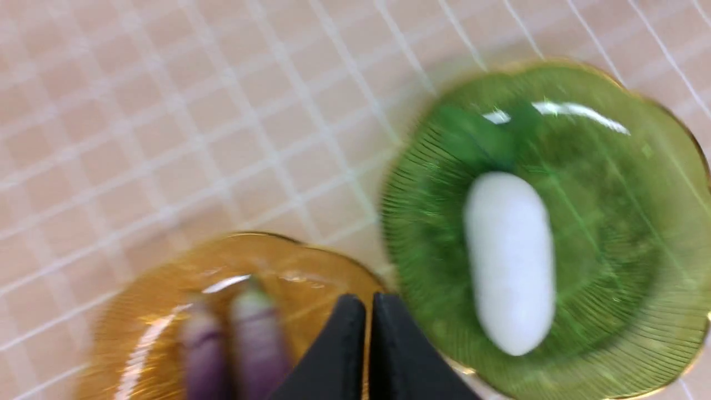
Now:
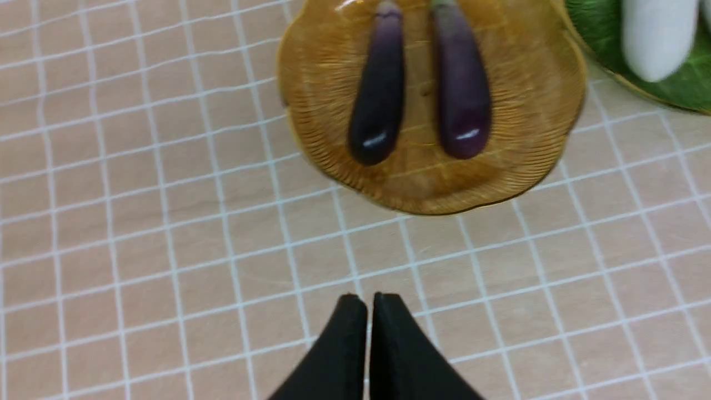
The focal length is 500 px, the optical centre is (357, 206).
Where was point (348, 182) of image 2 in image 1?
out of view
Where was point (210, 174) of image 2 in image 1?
out of view
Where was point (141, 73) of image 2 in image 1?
out of view
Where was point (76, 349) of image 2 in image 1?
out of view
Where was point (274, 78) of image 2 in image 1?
out of view
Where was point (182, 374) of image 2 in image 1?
out of view
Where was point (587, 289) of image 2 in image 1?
out of view
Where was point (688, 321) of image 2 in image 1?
out of view
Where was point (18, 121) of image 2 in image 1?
out of view
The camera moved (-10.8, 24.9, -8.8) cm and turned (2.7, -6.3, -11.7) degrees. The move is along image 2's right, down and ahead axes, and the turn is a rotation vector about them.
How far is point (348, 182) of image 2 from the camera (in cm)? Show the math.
In image 1: out of view, so can't triangulate
Estimated depth: about 41.1 cm
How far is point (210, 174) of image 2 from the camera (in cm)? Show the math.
In image 1: out of view, so can't triangulate
Estimated depth: about 43.1 cm
